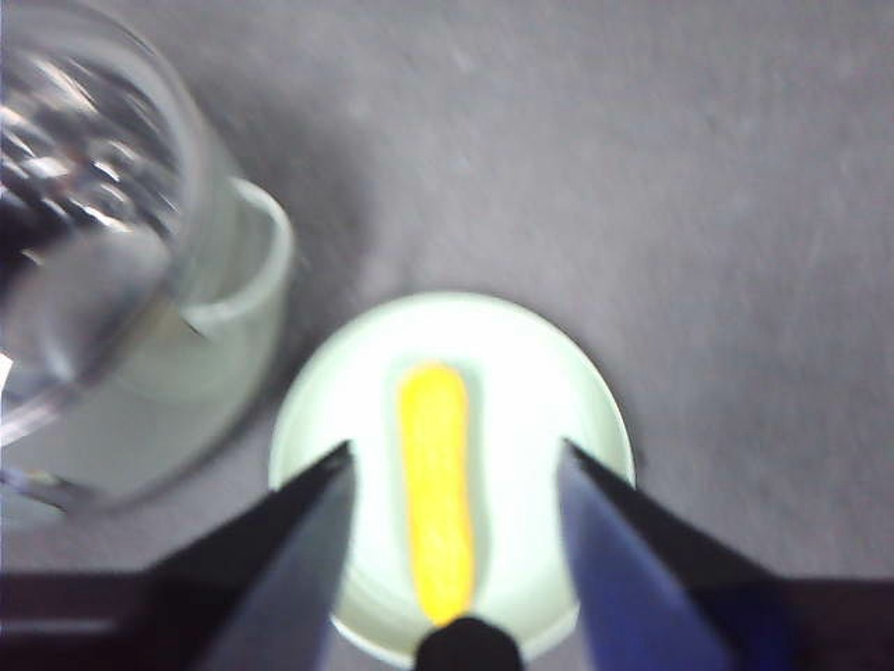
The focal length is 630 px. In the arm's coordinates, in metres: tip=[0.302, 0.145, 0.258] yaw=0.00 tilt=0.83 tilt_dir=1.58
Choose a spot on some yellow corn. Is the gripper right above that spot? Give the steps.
Yellow corn: pixel (433, 404)
Where the gripper would land: (457, 569)
Error right in the image ≈ -0.014 m
Error up in the image ≈ 0.084 m
Image right, in the arm's axes = (cos(yaw), sin(yaw)) = (cos(0.00), sin(0.00)) = (1.000, 0.000)
Image up, in the arm's axes = (-sin(yaw), cos(yaw)) = (0.000, 1.000)
Move = error right * image right + error up * image up = -0.014 * (1.000, 0.000) + 0.084 * (0.000, 1.000) = (-0.014, 0.084) m
Goal = tip + move = (0.302, 0.145) + (-0.014, 0.084) = (0.288, 0.229) m
Distance to move = sqrt((-0.014)^2 + 0.084^2) = 0.085 m
Lined up (within 0.02 m)? 0.085 >= 0.02, so no
